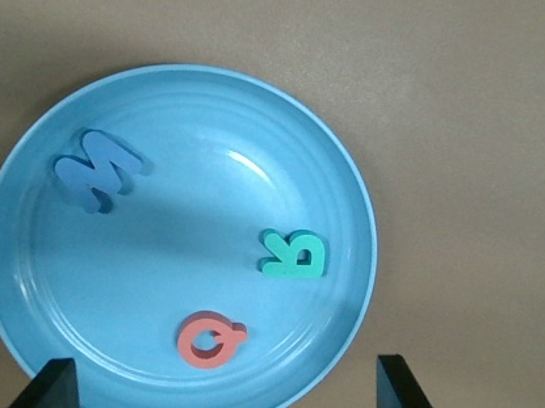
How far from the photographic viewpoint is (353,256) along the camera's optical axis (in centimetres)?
27.6

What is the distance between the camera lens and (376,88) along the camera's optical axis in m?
0.28

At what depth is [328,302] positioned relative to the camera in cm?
28.6

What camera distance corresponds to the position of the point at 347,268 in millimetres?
280

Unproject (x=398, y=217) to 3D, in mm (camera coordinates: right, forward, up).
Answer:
(72, 294, -7)

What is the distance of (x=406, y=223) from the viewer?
0.29m

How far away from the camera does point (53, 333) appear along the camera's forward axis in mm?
272

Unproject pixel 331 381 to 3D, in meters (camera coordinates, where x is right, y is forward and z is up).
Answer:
(0.035, 0.312, -0.106)

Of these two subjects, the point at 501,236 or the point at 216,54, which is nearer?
the point at 216,54

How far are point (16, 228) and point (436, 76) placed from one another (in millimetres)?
235

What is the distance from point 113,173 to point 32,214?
0.154 ft

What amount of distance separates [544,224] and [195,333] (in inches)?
8.49

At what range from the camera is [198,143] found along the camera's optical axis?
0.26 meters

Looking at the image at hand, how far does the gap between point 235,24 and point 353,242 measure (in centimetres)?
13.0

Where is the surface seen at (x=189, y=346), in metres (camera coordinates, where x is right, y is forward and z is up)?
(-0.046, 0.283, -0.079)

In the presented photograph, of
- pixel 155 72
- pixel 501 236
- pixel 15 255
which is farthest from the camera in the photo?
pixel 501 236

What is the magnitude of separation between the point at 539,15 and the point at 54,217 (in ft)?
0.93

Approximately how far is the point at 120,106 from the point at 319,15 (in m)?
0.11

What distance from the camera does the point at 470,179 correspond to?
29.5 cm

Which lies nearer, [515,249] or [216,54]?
[216,54]

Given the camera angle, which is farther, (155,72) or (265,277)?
(265,277)

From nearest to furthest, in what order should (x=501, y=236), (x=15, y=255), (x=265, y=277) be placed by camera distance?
1. (x=15, y=255)
2. (x=265, y=277)
3. (x=501, y=236)

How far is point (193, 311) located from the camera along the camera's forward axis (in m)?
0.28
